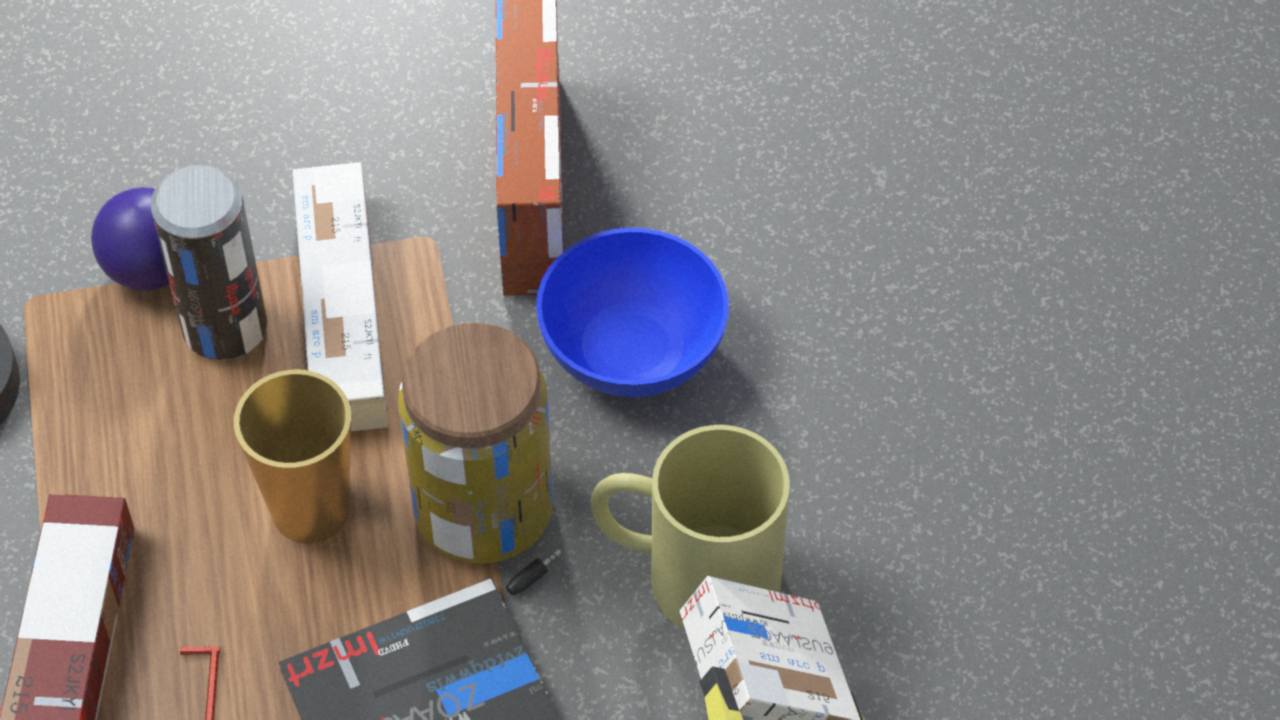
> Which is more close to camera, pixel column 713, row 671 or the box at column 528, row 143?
Pixel column 713, row 671
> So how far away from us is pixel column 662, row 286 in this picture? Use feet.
5.4 feet
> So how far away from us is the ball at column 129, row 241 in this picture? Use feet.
5.3 feet
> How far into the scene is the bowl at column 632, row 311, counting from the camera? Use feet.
5.4 feet
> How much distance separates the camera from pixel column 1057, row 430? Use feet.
5.3 feet
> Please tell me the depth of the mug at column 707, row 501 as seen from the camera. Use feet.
5.0 feet
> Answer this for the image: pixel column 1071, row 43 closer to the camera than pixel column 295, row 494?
No
